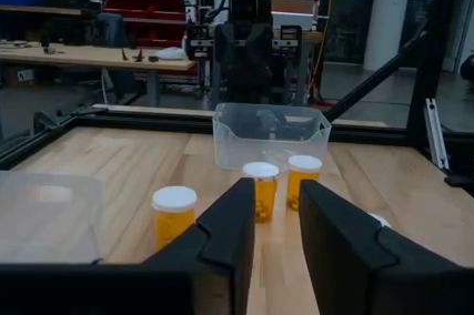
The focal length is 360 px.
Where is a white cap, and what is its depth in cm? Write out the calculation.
Position in the image: (174, 197)
Edges: (152, 199), (195, 199)
Apparent span = 195 − 152 = 43 px
Actual span ≈ 4.4 cm
Distance from the camera = focal length × actual span ÷ apparent span = 360 × 4.4 ÷ 43 = 36.8 cm
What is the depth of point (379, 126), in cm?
80.5
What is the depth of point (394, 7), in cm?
458.6
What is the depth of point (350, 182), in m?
0.586
